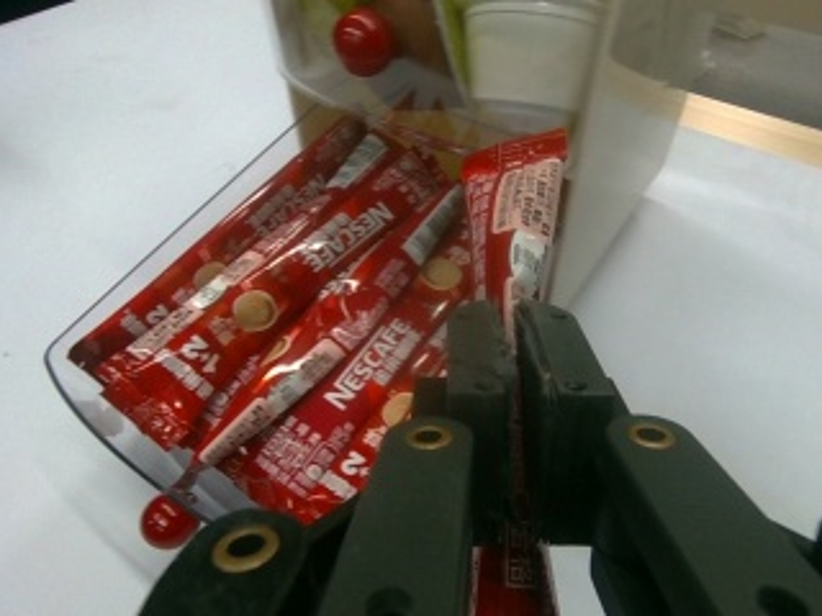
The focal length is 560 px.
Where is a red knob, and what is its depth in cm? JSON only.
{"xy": [366, 47], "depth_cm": 15.1}
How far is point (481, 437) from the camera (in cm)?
7.7
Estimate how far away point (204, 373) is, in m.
0.177
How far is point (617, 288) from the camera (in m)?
0.283
